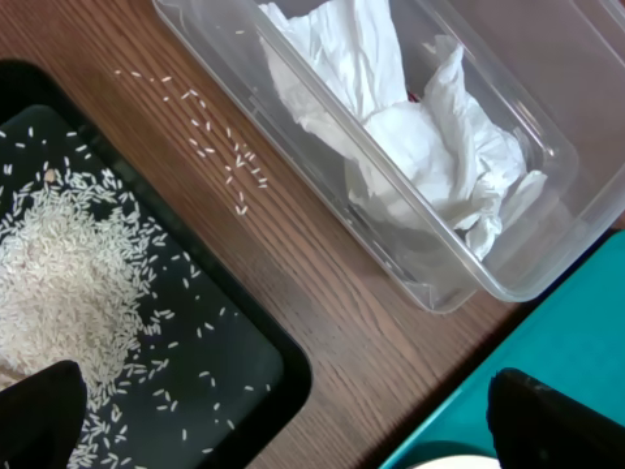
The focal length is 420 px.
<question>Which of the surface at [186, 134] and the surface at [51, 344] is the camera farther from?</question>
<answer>The surface at [186, 134]</answer>
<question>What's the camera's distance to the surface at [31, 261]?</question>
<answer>Roughly 259mm</answer>
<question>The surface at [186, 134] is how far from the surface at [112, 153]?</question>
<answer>Roughly 52mm</answer>
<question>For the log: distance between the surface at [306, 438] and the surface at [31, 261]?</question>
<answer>Roughly 214mm</answer>
